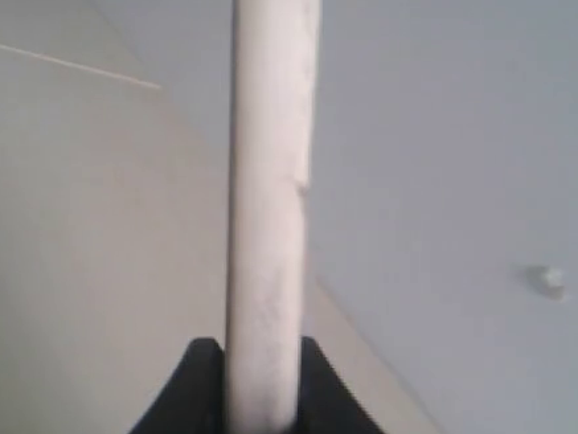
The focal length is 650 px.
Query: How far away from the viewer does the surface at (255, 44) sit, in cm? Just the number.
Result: 7.9
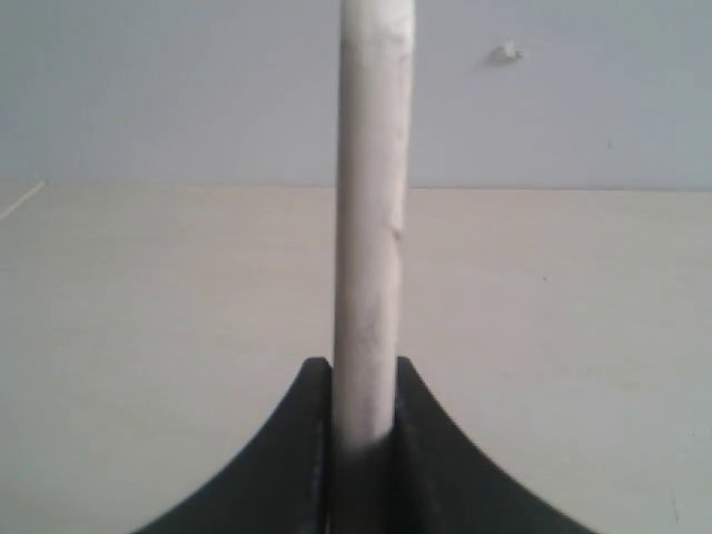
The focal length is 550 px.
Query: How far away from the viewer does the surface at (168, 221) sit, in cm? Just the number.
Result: 54.3
